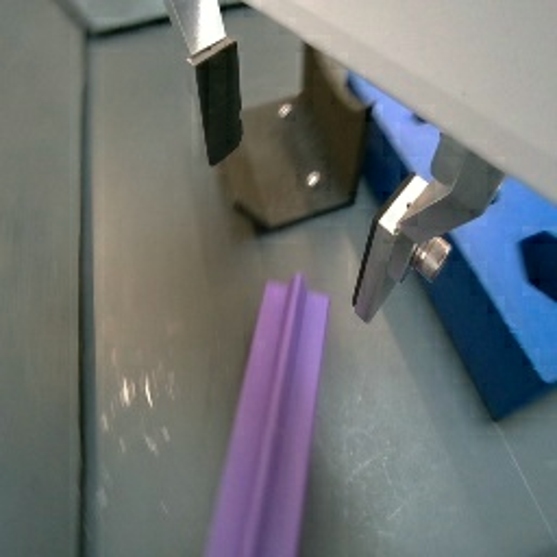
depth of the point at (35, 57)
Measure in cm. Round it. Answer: around 33 centimeters
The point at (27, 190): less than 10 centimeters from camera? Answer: no
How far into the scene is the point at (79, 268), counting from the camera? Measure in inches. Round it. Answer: around 10 inches
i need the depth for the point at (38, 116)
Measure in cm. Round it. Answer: around 30 centimeters
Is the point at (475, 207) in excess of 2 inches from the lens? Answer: yes
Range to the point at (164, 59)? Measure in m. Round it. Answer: around 0.39 meters
